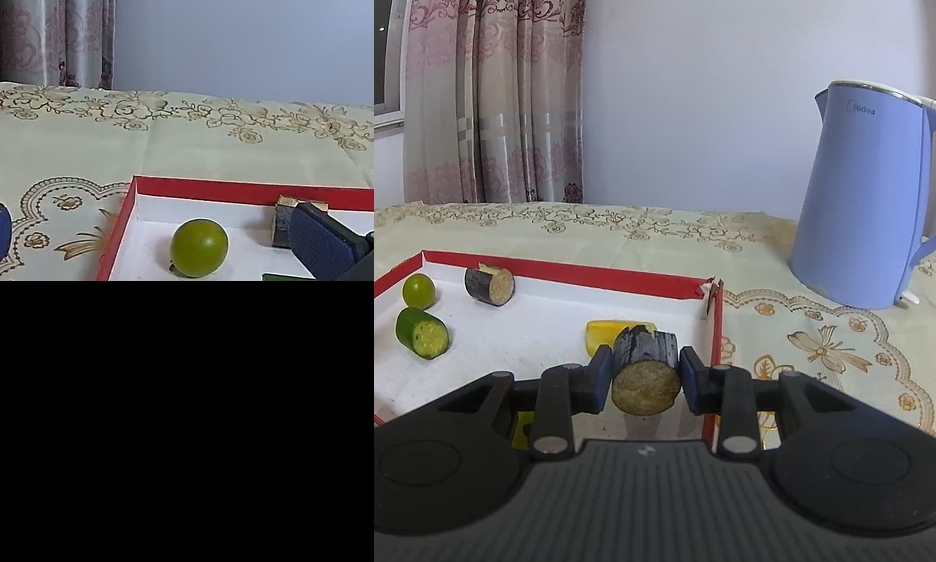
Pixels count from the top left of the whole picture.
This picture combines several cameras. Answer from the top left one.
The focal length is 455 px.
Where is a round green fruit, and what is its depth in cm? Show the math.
Position in the image: (199, 248)
Edge pixels: (169, 248), (228, 248)
Span in pixels = 228 − 169 = 59 px
True span ≈ 3.4 cm
Distance = focal length × true span / span in pixels = 455 × 3.4 / 59 = 26.2 cm
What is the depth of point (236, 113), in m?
0.523
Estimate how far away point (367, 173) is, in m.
0.394
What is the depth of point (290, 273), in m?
0.261
